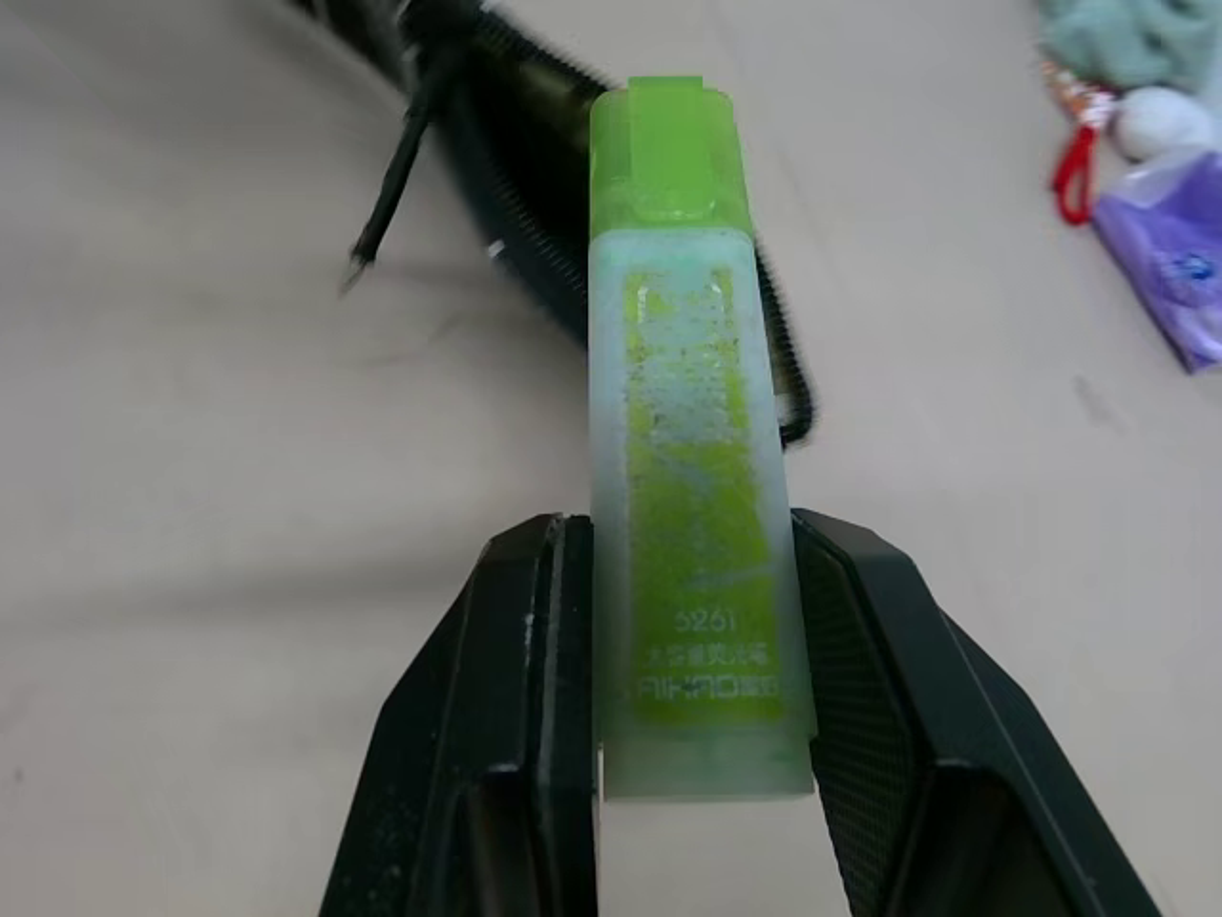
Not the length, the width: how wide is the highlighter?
Around 0.9 inches
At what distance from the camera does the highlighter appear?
Around 3.6 inches
